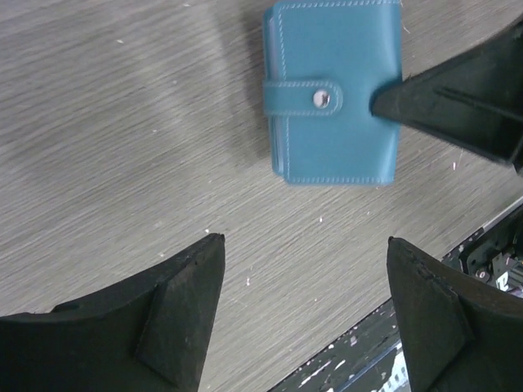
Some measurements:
1. The distance from the gripper fingertips to the small slate-blue soft card holder @ (333,40) is what?
[a] 67 mm [b] 112 mm
[b]
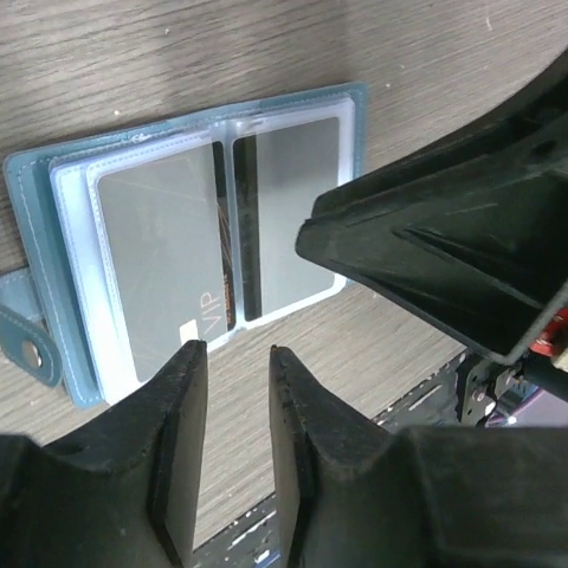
2. The distance from the gripper fingertips to the small slate-blue soft card holder @ (36,298) is what?
[a] 153 mm [b] 78 mm
[b]
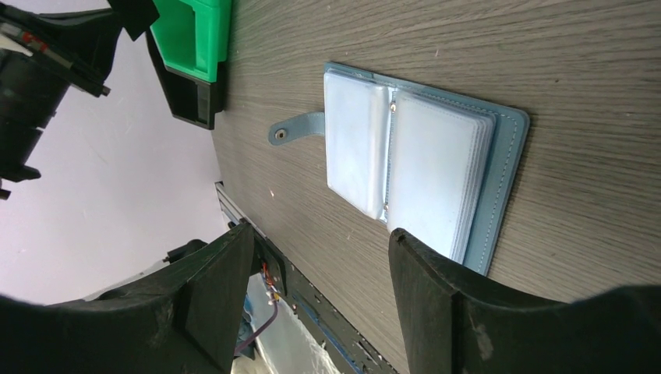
3. The distance from the gripper fingertips to the slate-blue soft card holder @ (304,125) is what?
[a] 76 mm [b] 42 mm [c] 138 mm
[c]
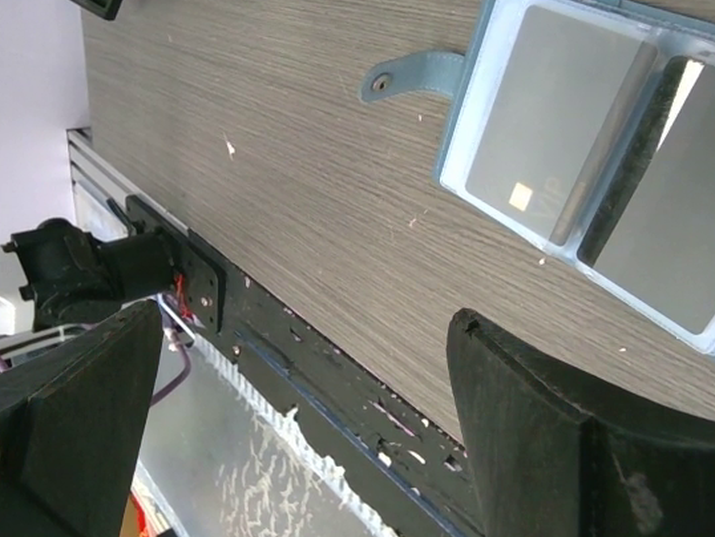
4. The distance from the gripper fingertips to the card holder @ (662,141) is what?
[a] 281 mm [b] 146 mm
[b]
